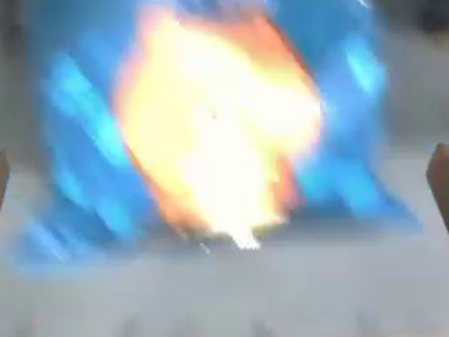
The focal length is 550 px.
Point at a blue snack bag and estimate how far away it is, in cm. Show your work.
Location: (198, 10)
Opposite edges: (37, 68), (373, 50)
Size in the image = sqrt((373 - 37)**2 + (68 - 50)**2) = 336 px
Actual size ~ 16.5 cm
Distance = focal length * actual size / size in the image = 550 * 16.5 / 336 = 27.0 cm
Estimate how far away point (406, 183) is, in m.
0.329
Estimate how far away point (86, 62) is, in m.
0.257
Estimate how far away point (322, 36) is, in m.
0.260
